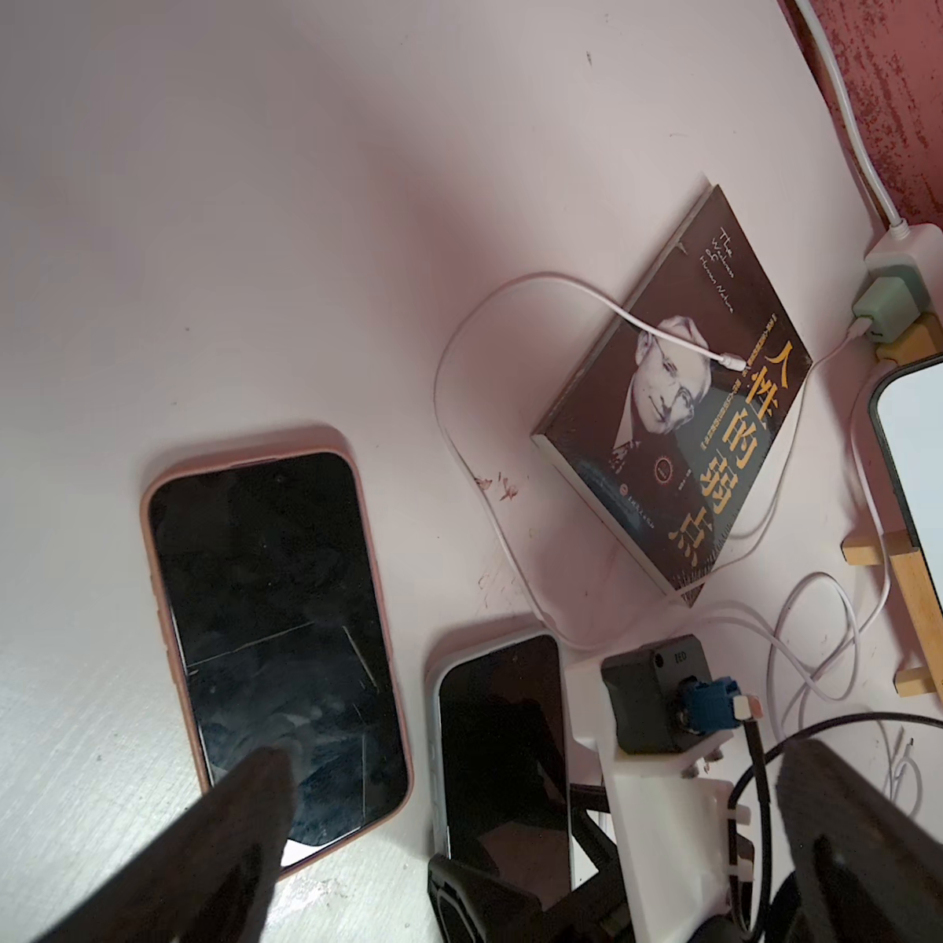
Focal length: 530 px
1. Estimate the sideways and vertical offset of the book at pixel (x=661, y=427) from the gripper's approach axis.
right by 0.072 m, down by 0.031 m
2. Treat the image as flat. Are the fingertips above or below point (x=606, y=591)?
below
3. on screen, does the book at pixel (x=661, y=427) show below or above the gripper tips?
above
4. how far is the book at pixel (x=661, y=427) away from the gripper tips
0.236 m
